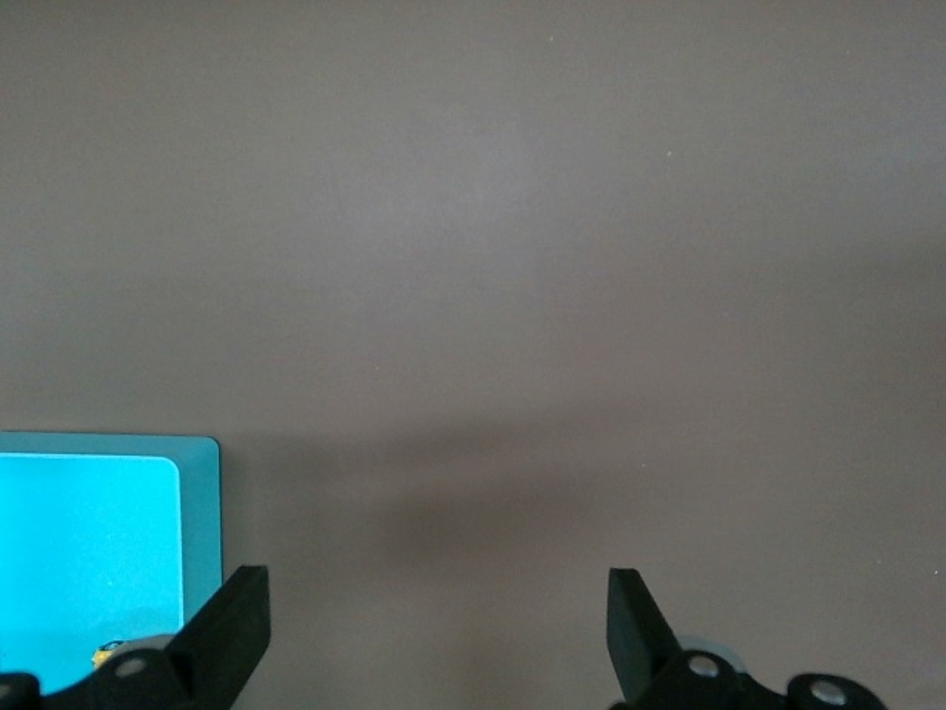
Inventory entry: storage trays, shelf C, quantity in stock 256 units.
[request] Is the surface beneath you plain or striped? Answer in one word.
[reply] Plain
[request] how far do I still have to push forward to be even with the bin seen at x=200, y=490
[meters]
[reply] 0.316 m
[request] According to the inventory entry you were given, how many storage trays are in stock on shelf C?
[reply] There are 256 units in stock on shelf C.
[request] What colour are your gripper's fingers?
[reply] Your gripper's fingers are black.
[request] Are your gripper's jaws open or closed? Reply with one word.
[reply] Open
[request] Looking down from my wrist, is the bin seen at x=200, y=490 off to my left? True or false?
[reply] true
